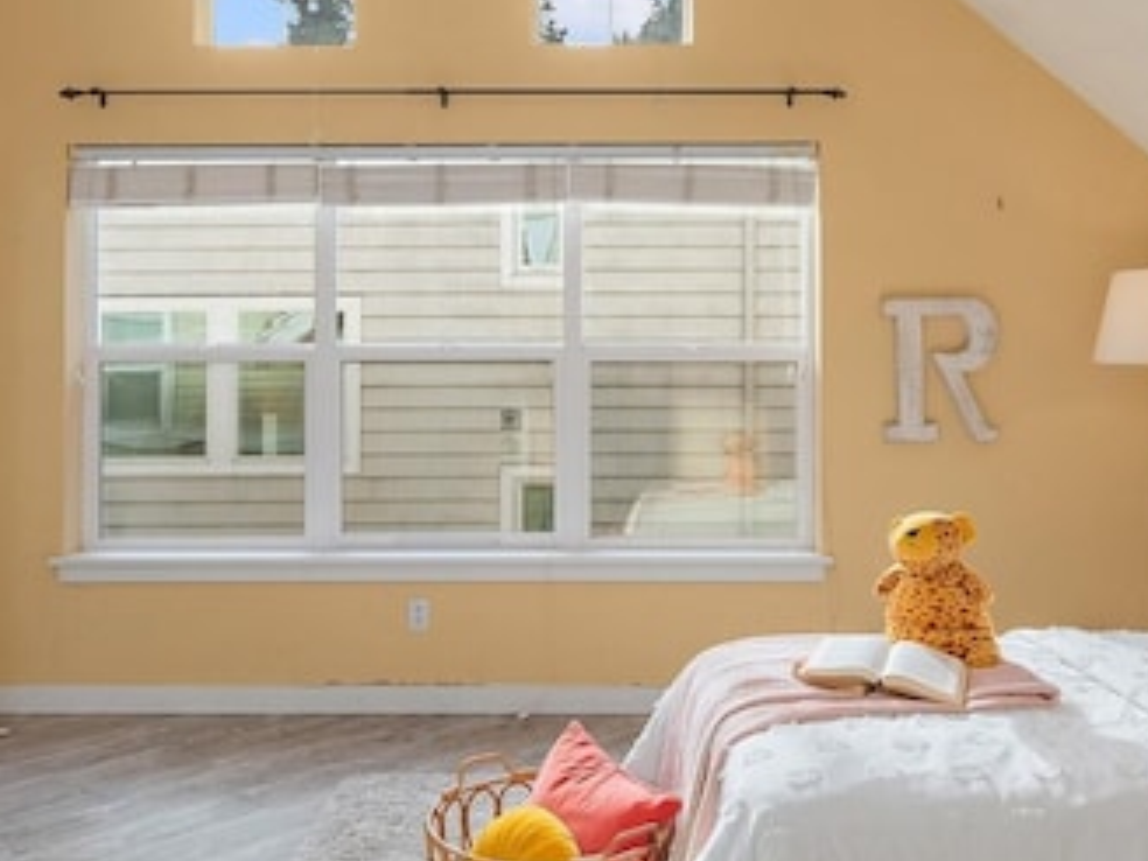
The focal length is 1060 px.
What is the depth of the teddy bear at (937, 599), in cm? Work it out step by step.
Endpoints: (963, 512), (963, 665)
True size: about 32.8 cm
Size in the image = 665 - 512 = 153 px
Depth = focal length * true size / size in the image = 1060 * 32.8 / 153 = 227.2 cm
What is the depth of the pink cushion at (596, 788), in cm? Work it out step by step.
Endpoints: (560, 734), (674, 822)
True size: about 28.1 cm
Size in the image = sqrt((674 - 560)^2 + (822 - 734)^2) = 144 px
Depth = focal length * true size / size in the image = 1060 * 28.1 / 144 = 206.8 cm
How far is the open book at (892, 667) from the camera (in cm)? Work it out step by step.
Endpoints: (797, 663), (967, 688)
True size: about 33.8 cm
Size in the image = sqrt((967 - 797)^2 + (688 - 663)^2) = 172 px
Depth = focal length * true size / size in the image = 1060 * 33.8 / 172 = 208.3 cm
